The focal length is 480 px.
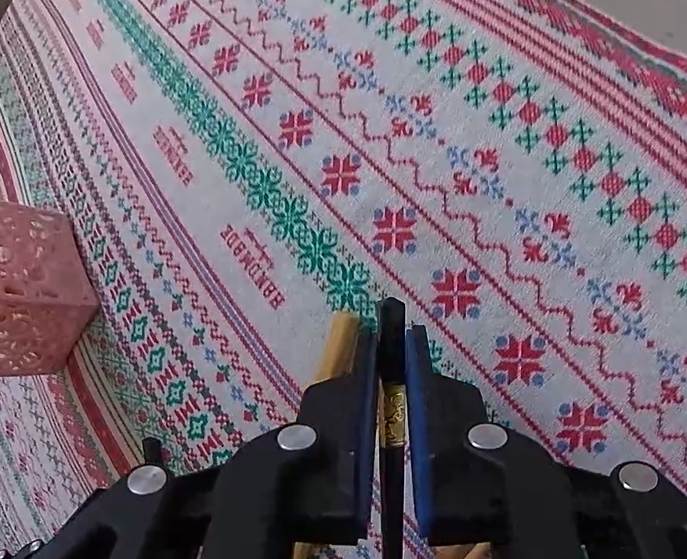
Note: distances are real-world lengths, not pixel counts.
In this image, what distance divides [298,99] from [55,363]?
20.3cm

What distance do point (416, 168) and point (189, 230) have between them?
0.102 metres

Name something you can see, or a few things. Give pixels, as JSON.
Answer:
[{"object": "raised black chopstick", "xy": [393, 492]}]

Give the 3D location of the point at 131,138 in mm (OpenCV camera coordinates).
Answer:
(-110, -69, 224)

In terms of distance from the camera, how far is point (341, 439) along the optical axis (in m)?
0.082

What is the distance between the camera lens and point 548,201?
131mm

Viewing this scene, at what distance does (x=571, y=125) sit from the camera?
0.127 m

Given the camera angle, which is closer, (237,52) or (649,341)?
(649,341)

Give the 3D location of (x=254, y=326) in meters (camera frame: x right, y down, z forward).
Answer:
(-0.034, 0.018, 0.180)

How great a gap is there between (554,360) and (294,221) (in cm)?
10.0

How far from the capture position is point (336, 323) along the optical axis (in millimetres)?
157

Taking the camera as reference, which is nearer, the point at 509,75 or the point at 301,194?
the point at 509,75

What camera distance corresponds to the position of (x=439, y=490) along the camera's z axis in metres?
0.070

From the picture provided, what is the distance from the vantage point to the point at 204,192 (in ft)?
0.642

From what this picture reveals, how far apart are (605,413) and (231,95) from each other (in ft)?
0.606

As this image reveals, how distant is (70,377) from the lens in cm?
24.5

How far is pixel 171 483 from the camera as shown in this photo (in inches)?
2.77
